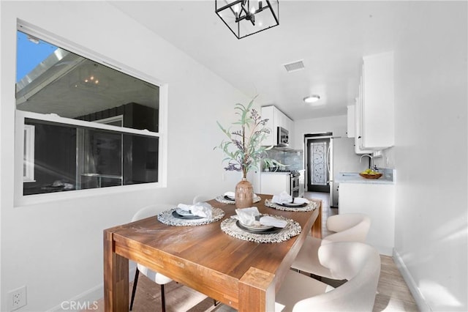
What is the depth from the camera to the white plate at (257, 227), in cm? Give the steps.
Opposite edges: (236, 222), (273, 228)
Actual size across the line of sight ≈ 19.5 cm
Apparent size = √((273 − 236)² + (228 − 222)²) = 37 px
Focal length ≈ 200 px
Depth = focal length × actual size ÷ apparent size = 200 × 19.5 ÷ 37 = 105.4 cm
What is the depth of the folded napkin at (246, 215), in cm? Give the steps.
Opposite edges: (236, 214), (260, 214)
Actual size across the line of sight ≈ 13.6 cm
Apparent size = 260 − 236 = 24 px
Depth = focal length × actual size ÷ apparent size = 200 × 13.6 ÷ 24 = 113.3 cm
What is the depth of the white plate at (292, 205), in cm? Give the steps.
Opposite edges: (277, 204), (308, 204)
Actual size across the line of sight ≈ 24.4 cm
Apparent size = 308 − 277 = 31 px
Depth = focal length × actual size ÷ apparent size = 200 × 24.4 ÷ 31 = 157.4 cm
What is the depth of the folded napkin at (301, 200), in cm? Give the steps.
Opposite edges: (293, 200), (309, 201)
Actual size across the line of sight ≈ 13.1 cm
Apparent size = √((309 − 293)² + (201 − 200)²) = 16 px
Depth = focal length × actual size ÷ apparent size = 200 × 13.1 ÷ 16 = 163.8 cm
